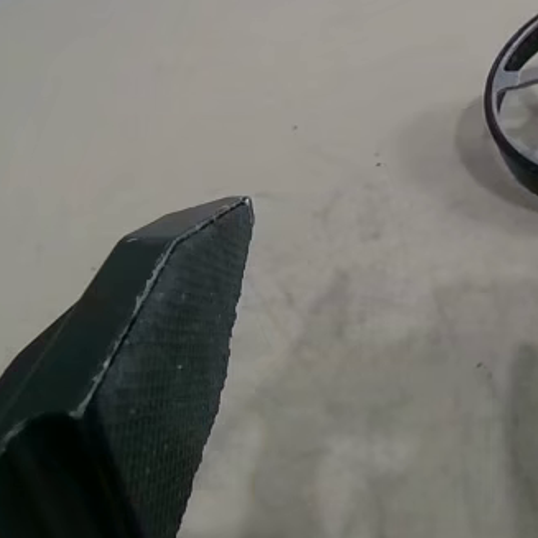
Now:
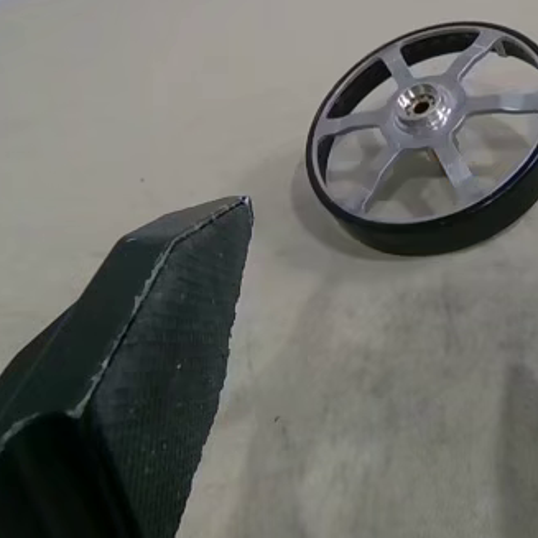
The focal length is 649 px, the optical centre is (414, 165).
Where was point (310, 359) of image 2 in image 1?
[504, 309]
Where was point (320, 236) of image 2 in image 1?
[494, 190]
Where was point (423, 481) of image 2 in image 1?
out of view
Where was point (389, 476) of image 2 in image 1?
out of view
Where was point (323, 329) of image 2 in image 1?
[513, 281]
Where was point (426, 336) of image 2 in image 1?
out of view
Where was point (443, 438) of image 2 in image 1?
out of view
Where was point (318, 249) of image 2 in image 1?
[494, 202]
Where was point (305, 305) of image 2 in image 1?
[489, 256]
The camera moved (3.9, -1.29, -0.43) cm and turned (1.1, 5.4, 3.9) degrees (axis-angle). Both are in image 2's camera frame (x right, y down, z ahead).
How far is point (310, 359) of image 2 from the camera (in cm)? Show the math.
In image 1: (504, 309)
Lens distortion: small
With the camera's turn undone = (504, 309) rotated by (-1.1, -5.4, -3.9) degrees = (453, 316)
Parallax in x = 453 - 310 = 143 px
Pixels from centre = 453 - 414 = 39 px
Depth = (focal length * move right - pixels from centre * move ahead) / parallax = (649 * 3.9 - 39 * (-0.43)) / 143 = (2531.1 - (-16.77)) / 143 = 2547.87 / 143 = 17.8 cm
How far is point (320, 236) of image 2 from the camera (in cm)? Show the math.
In image 1: (494, 190)
Lens distortion: small
With the camera's turn undone = (494, 190) rotated by (-1.1, -5.4, -3.9) degrees = (434, 199)
Parallax in x = 434 - 320 = 114 px
Pixels from centre = 434 - 414 = 20 px
Depth = (focal length * move right - pixels from centre * move ahead) / parallax = (649 * 3.9 - 20 * (-0.43)) / 114 = (2531.1 - (-8.6)) / 114 = 2539.7 / 114 = 22.3 cm
